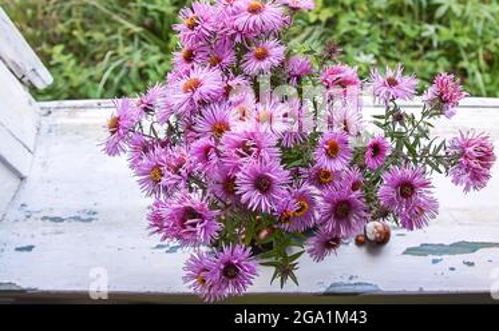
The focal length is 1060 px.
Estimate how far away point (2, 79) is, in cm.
89.1
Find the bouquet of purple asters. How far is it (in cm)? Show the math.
Location: (280, 140)
Endpoints: (111, 116), (488, 175)
Span in pixels = √((488 - 111)² + (175 - 116)²) = 382 px
Real span ≈ 25.9 cm
Depth = focal length · real span / span in pixels = 1060 · 25.9 / 382 = 71.9 cm
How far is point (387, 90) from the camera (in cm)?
73.1
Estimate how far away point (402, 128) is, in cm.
78.6
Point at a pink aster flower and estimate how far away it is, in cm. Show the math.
Location: (185, 220)
Endpoints: (151, 212), (221, 227)
Span in pixels = √((221 - 151)² + (227 - 212)²) = 72 px
Real span ≈ 4.6 cm
Depth = focal length · real span / span in pixels = 1060 · 4.6 / 72 = 67.7 cm
